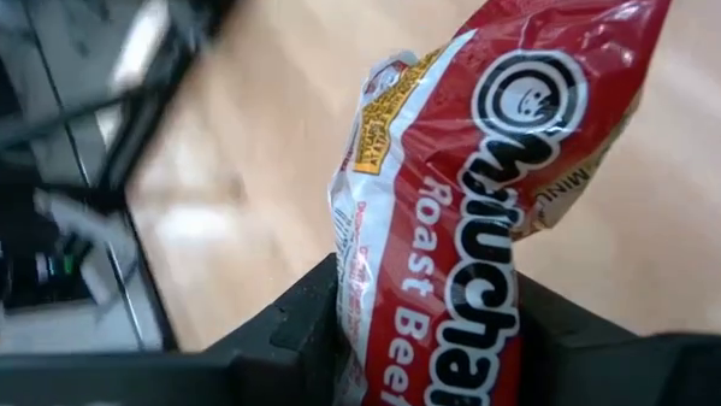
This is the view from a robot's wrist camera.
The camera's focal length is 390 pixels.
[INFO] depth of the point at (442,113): 70 millimeters.
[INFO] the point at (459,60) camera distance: 72 millimeters.
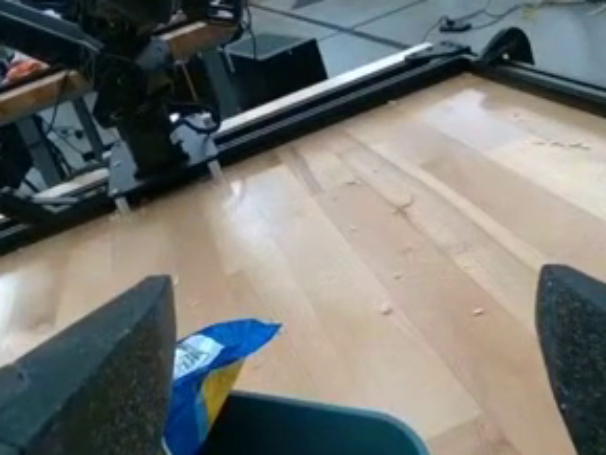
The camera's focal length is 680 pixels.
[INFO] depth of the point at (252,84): 2242 millimeters.
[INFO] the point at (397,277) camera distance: 448 millimeters.
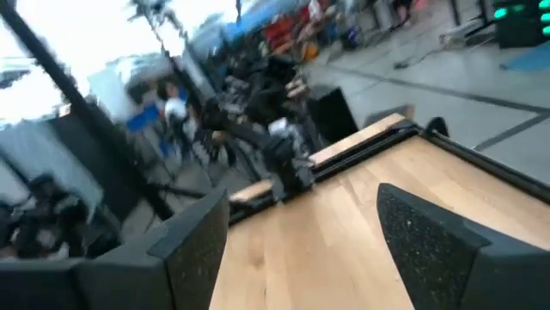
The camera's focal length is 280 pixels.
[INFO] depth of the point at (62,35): 3130 millimeters.
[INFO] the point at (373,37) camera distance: 4735 millimeters.
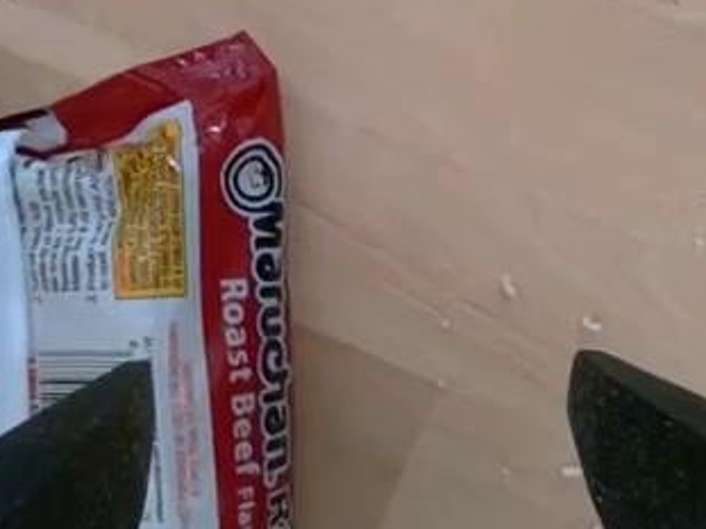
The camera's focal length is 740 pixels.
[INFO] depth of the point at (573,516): 168 millimeters.
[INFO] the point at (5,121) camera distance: 170 millimeters.
